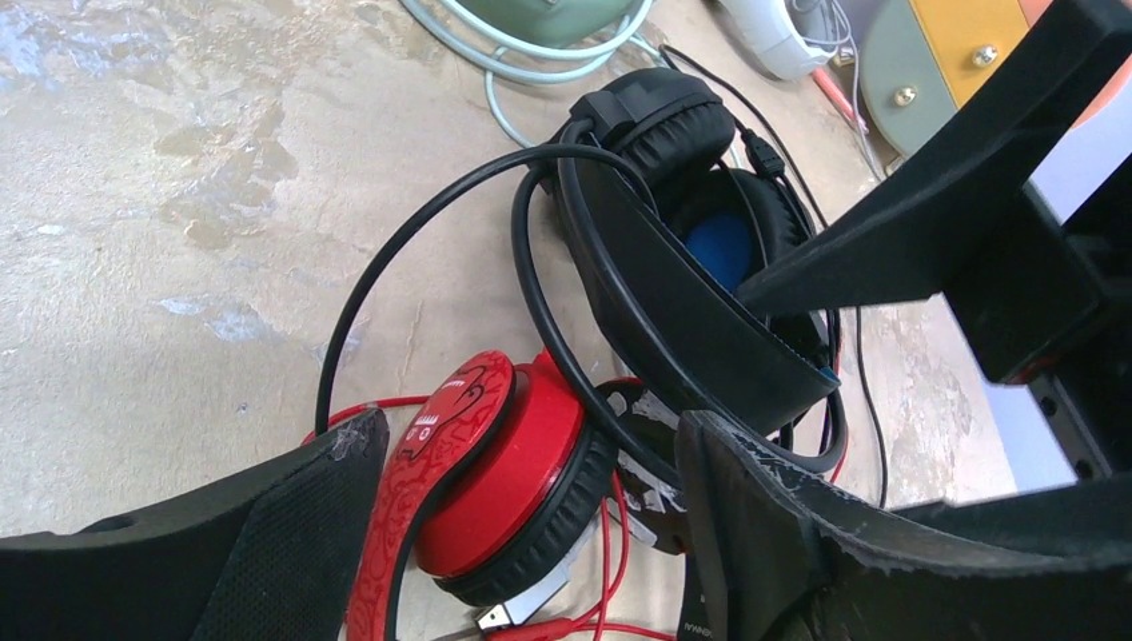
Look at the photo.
(1) How much length does the red ear cup at 497,537 have?
Solution: I make the red ear cup at 497,537 about 7.2 cm.
(2) Give me the width of the red ear cup at 497,537, please.
Solution: I'd say 4.0 cm.
